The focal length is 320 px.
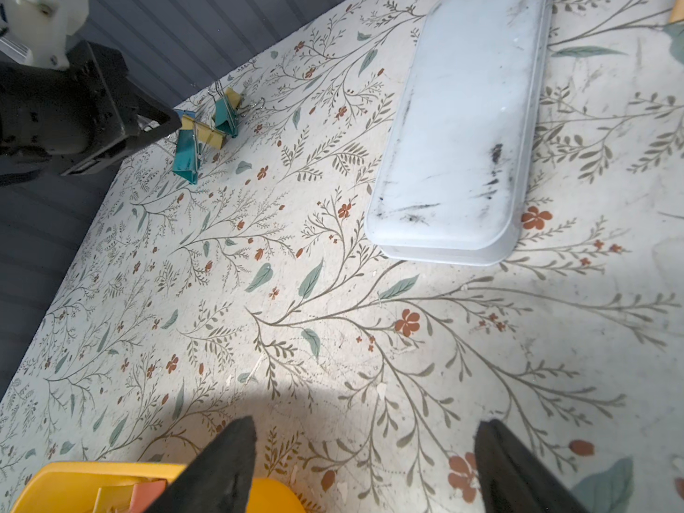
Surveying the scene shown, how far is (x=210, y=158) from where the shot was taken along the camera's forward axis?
45.5cm

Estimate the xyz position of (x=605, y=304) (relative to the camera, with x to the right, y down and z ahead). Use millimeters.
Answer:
(119, 20, 133)

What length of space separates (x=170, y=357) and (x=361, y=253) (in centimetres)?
22.5

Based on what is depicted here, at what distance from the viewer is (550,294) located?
0.484 ft

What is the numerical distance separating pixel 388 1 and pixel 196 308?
0.368m

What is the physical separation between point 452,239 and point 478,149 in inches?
1.97

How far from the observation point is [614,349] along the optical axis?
125mm

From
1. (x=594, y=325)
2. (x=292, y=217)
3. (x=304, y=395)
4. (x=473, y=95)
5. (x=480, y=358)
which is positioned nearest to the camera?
(x=594, y=325)

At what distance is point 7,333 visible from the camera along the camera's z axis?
0.595 m

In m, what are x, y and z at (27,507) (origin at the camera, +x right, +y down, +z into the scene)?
(-0.220, 0.166, 0.243)

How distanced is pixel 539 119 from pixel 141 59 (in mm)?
704

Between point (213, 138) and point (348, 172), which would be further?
point (213, 138)

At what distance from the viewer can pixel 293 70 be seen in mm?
412

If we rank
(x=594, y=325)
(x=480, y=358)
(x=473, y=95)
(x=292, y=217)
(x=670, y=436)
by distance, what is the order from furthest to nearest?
(x=292, y=217) > (x=473, y=95) > (x=480, y=358) > (x=594, y=325) > (x=670, y=436)

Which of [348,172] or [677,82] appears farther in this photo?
[348,172]

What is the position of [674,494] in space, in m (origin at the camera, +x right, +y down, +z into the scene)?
(0.118, 0.079, 0.102)

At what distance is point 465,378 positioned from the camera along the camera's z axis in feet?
0.515

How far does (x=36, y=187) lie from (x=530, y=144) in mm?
818

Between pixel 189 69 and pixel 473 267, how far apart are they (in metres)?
0.655

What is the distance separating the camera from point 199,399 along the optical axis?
0.897ft

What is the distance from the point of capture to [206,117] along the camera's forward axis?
20.86 inches

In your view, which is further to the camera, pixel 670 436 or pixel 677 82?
pixel 677 82

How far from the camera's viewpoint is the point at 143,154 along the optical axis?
655 mm
